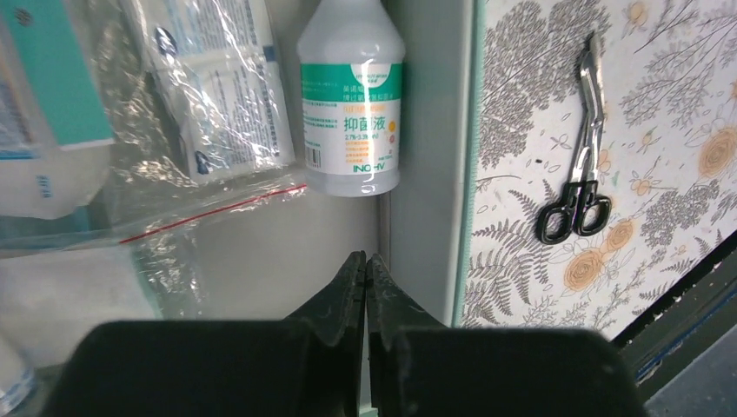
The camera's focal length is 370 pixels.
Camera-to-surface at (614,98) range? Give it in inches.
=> 10.0 inches
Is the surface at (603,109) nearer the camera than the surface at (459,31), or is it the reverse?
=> The surface at (459,31)
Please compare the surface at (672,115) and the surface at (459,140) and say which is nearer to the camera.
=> The surface at (459,140)
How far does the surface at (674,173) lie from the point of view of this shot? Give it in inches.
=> 11.9 inches
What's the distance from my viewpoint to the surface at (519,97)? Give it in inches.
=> 9.0 inches
